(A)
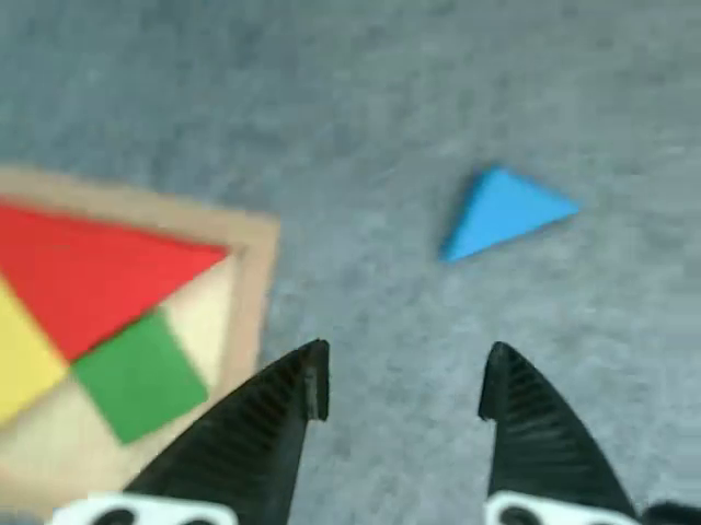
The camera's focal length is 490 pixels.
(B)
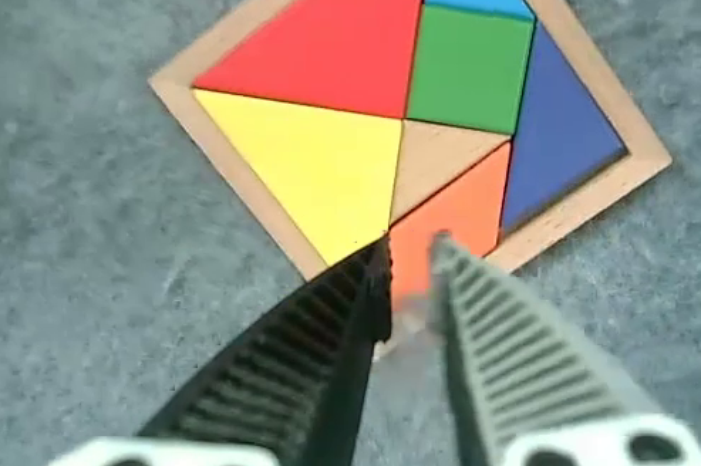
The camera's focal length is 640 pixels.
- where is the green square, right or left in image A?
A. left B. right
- A
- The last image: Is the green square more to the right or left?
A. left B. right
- B
